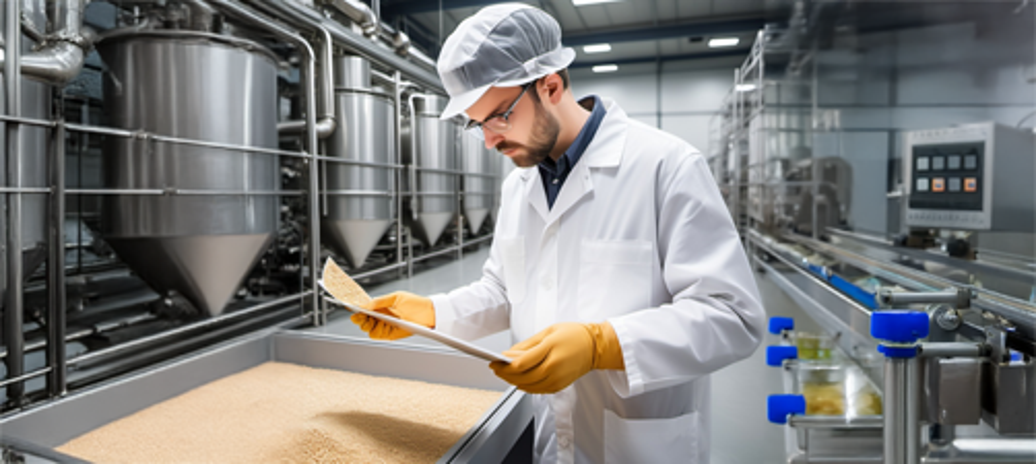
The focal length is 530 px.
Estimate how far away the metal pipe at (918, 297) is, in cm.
75.8
